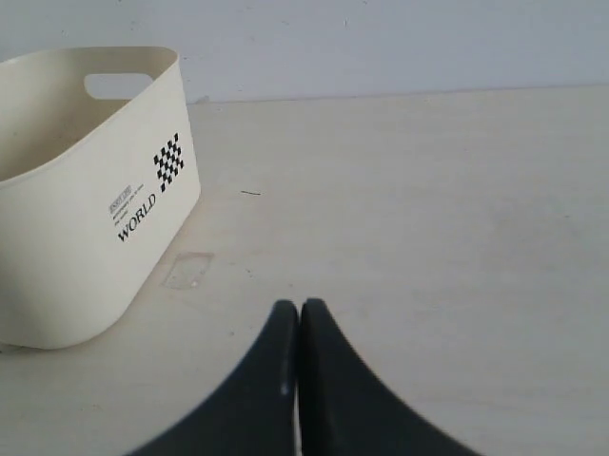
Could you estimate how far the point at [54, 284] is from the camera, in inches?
11.6 in
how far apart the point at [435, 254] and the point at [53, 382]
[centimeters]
28.8 cm
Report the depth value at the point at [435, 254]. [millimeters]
377 mm
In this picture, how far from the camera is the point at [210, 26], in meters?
0.597 m
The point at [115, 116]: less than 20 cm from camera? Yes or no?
no
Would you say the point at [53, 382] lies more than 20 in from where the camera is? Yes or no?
no
